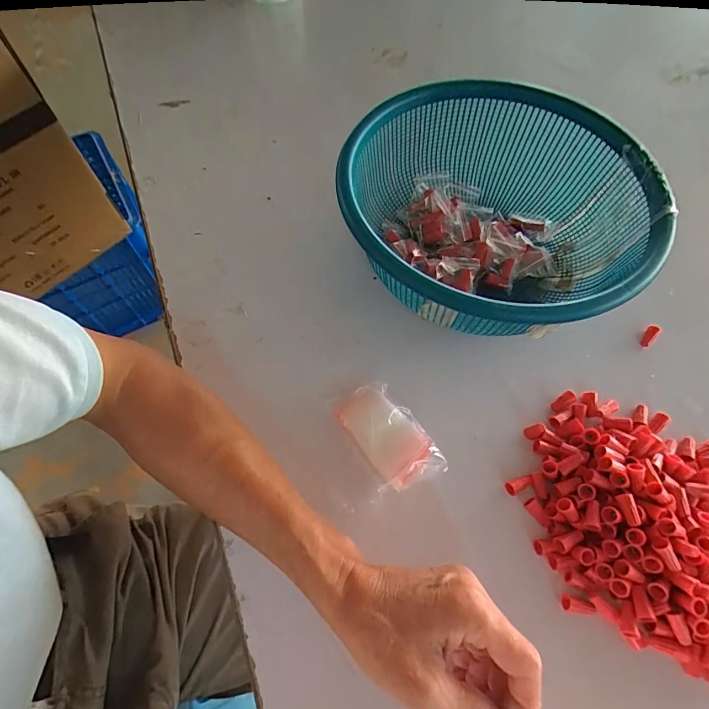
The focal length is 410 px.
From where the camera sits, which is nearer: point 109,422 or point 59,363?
point 59,363

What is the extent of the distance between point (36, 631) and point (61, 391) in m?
0.172

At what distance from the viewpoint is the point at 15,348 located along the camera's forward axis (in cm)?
23.7

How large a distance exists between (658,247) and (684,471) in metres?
0.188

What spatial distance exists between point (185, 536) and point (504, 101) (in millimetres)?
584

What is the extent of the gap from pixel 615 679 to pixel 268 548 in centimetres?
26.6

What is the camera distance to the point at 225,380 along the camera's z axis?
37.7cm

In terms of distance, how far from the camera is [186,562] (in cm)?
43.1

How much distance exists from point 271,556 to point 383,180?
0.404 metres

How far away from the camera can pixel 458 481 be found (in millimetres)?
336

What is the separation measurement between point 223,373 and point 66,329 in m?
0.134

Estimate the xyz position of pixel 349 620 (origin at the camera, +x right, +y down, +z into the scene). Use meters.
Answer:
(-0.003, 0.161, 0.246)

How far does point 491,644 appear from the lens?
9.10 inches

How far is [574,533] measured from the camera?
12.44 inches

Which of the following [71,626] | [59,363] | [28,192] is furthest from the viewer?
[28,192]

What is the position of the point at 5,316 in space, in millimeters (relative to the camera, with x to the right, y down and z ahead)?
(-205, -23, 239)

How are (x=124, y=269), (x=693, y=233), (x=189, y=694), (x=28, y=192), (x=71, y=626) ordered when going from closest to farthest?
1. (x=71, y=626)
2. (x=189, y=694)
3. (x=693, y=233)
4. (x=28, y=192)
5. (x=124, y=269)

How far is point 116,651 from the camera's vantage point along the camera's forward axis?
36.9 centimetres

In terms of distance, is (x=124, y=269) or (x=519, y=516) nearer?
(x=519, y=516)

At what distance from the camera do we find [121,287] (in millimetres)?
1190

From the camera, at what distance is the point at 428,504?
33.1cm

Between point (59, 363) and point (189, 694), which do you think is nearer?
point (59, 363)

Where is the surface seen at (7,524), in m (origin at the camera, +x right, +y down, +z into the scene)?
(-0.212, 0.104, 0.248)
